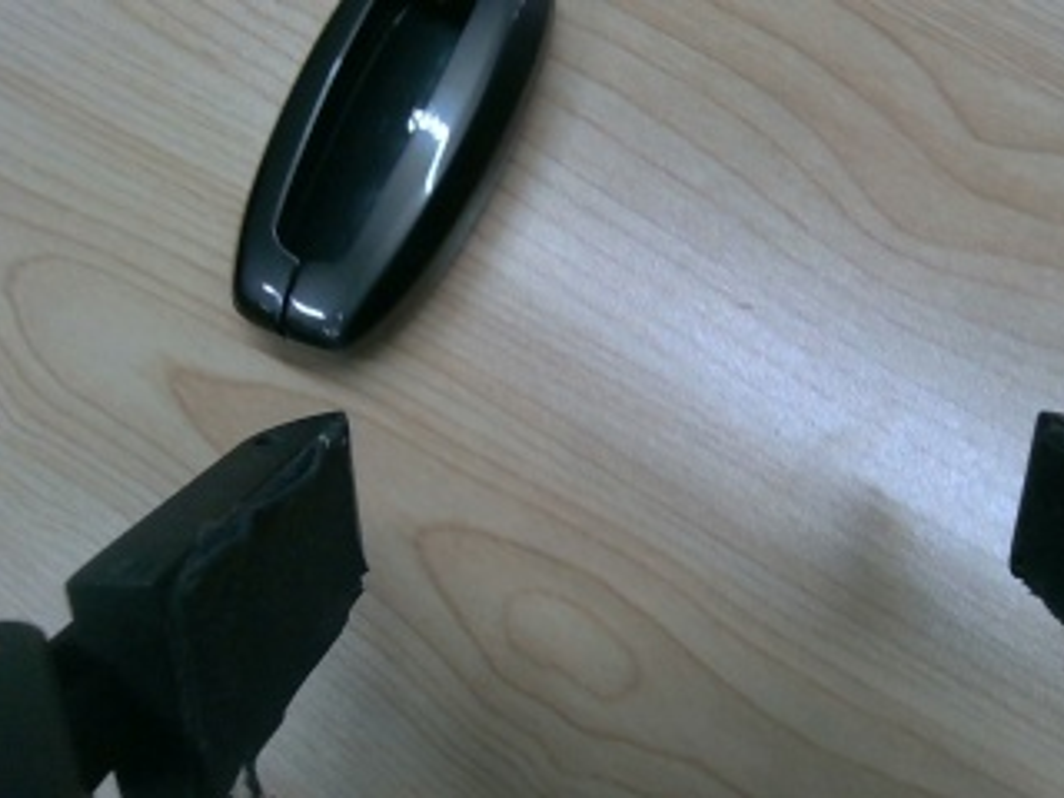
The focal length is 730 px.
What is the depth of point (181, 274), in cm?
14.1
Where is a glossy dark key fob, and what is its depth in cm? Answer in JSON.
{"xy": [417, 68], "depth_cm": 13.2}
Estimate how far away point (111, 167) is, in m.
0.147
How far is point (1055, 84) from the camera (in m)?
0.140
